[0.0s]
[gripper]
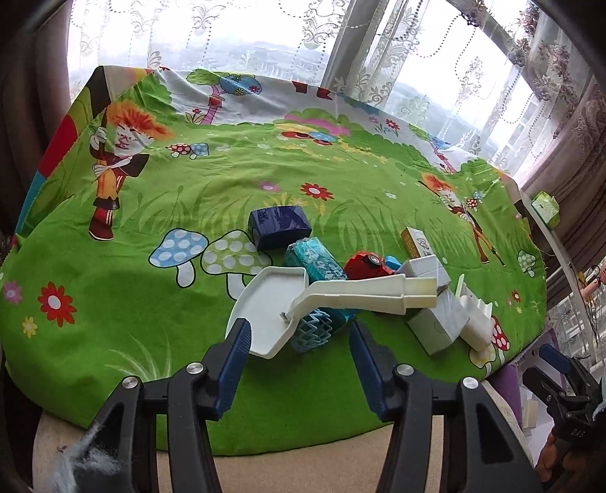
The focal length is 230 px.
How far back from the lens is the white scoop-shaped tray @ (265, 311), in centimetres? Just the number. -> 14.9
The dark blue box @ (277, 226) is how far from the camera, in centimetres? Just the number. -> 19.0
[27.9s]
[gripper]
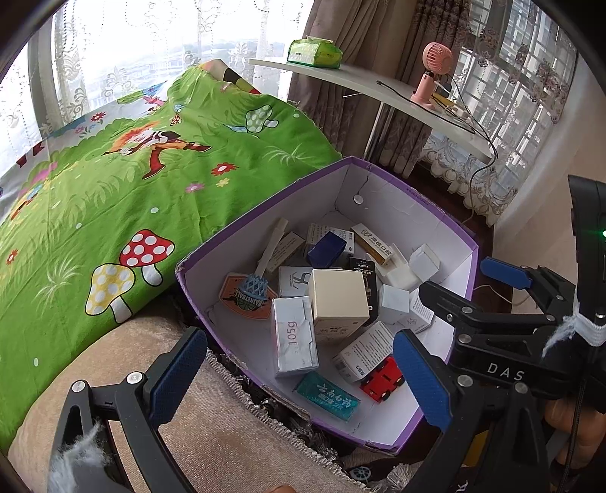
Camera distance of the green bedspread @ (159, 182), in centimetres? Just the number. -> 25.5
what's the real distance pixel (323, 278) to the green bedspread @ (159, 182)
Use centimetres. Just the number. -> 24.2
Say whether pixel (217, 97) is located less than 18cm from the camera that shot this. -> No
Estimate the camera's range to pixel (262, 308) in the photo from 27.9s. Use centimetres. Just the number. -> 25.7
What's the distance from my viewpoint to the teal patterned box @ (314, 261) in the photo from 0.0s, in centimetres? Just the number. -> 17.0
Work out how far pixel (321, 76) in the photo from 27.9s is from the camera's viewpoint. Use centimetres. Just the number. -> 41.1
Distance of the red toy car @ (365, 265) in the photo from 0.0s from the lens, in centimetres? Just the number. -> 18.1
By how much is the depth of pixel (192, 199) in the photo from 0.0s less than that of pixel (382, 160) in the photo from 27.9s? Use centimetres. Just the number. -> 117.9
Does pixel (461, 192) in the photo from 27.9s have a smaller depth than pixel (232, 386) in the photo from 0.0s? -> No
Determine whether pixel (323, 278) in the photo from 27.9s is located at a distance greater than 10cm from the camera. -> Yes
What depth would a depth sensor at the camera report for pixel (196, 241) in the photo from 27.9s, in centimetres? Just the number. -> 21.0
